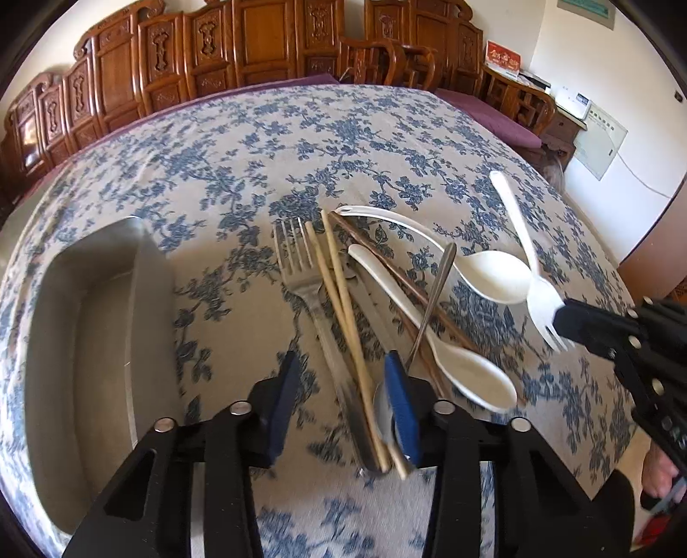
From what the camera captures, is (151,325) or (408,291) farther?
(408,291)

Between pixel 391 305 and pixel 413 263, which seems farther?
pixel 413 263

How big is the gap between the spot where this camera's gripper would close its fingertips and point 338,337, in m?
0.03

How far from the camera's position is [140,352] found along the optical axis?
10.0 centimetres

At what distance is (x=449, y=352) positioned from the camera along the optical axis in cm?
15.9

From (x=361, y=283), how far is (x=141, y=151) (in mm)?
436

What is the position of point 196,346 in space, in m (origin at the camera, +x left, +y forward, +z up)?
(0.096, 0.151, -0.035)

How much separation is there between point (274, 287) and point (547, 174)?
1.76 m

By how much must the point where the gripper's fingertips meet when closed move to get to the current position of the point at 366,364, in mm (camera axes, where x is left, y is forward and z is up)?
(-15, 23, -9)

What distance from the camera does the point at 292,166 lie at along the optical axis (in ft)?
0.85

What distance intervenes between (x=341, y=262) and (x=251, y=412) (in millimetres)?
135

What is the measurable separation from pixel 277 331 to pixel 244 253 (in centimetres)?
7.1

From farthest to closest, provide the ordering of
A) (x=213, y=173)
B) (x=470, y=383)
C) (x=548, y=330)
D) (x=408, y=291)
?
1. (x=213, y=173)
2. (x=408, y=291)
3. (x=470, y=383)
4. (x=548, y=330)

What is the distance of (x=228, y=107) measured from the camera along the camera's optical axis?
0.38 meters

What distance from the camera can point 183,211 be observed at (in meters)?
0.22

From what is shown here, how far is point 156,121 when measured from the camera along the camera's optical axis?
0.38 metres

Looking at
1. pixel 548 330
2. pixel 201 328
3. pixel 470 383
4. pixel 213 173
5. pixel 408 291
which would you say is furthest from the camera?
pixel 213 173

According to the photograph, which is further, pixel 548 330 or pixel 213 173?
pixel 213 173

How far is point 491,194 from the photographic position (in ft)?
0.88

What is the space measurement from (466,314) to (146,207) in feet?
1.07

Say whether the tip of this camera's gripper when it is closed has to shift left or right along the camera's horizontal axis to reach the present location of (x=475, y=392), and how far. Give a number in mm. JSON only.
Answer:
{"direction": "right", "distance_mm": 76}

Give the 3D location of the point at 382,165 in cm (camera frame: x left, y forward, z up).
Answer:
(-4.5, 27.3, 14.3)

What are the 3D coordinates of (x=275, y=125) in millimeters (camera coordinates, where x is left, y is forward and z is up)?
(100, 325, 247)

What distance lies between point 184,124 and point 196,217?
31.3 cm

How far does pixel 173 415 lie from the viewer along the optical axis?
0.11 m

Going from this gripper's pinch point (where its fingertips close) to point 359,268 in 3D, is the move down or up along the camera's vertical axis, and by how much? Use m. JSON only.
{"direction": "up", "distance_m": 0.052}

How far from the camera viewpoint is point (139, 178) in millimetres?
251
